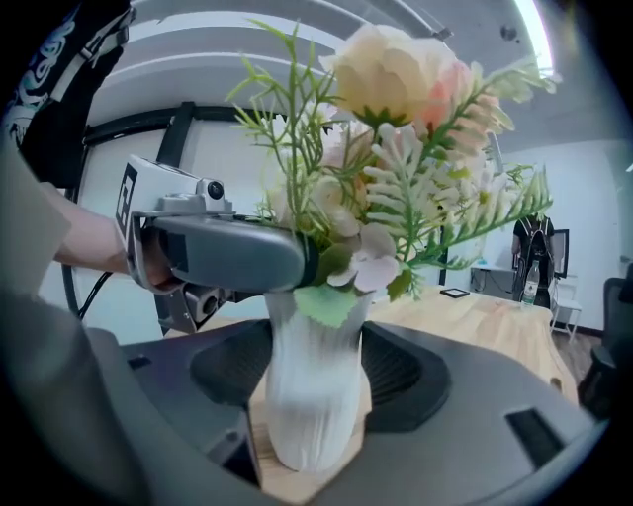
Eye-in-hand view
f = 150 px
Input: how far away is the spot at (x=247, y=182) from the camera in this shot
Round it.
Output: Roughly 76 centimetres.
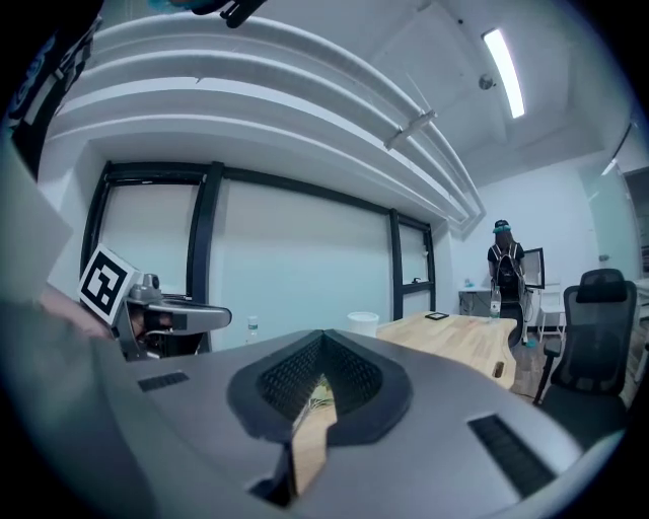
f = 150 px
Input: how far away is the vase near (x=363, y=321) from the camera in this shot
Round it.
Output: Roughly 33 centimetres.
